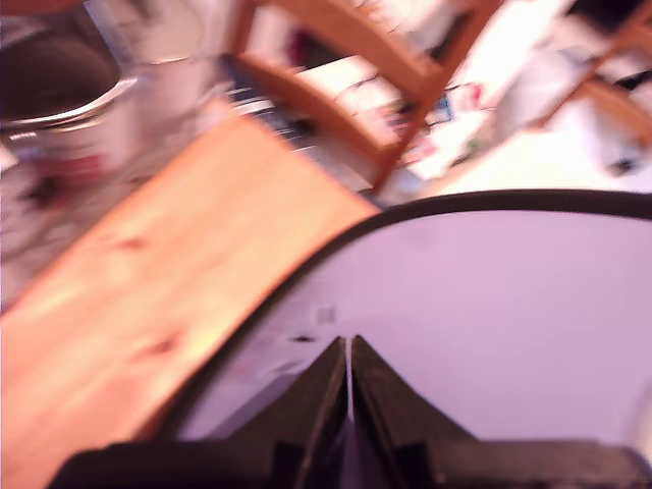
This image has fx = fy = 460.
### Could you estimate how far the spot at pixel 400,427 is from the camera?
3.2 inches

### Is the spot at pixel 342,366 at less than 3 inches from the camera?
no

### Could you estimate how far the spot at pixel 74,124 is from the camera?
13.4 inches

